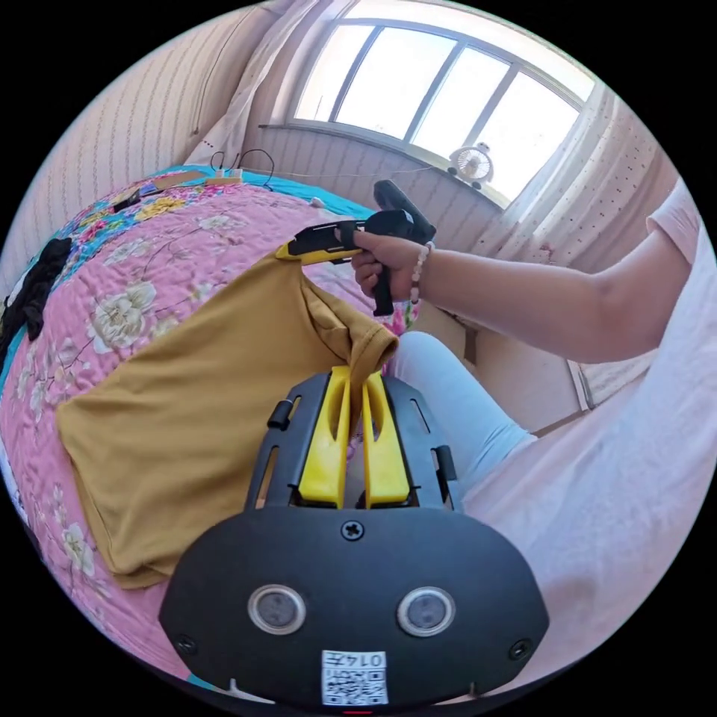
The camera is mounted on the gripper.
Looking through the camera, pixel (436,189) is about 1203 mm away.
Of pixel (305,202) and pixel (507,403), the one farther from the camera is pixel (507,403).
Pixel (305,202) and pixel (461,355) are 1594 mm apart.
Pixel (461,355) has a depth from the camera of 1698 mm.
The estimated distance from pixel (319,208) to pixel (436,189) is 1064 mm.
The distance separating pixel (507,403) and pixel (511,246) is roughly 1115 mm.
